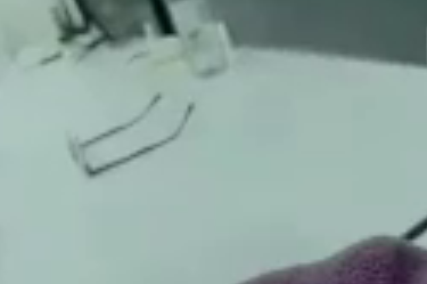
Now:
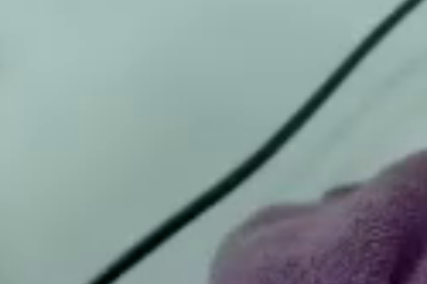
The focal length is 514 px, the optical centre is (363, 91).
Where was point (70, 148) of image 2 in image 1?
out of view
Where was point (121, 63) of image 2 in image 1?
out of view
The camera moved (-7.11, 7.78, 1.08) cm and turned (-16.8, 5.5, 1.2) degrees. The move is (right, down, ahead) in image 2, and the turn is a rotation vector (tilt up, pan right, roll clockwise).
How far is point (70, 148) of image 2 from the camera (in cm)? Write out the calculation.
In image 1: out of view, so can't triangulate
Depth ~ 26.1 cm
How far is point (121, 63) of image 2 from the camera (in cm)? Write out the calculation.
In image 1: out of view, so can't triangulate
Depth ~ 32.4 cm
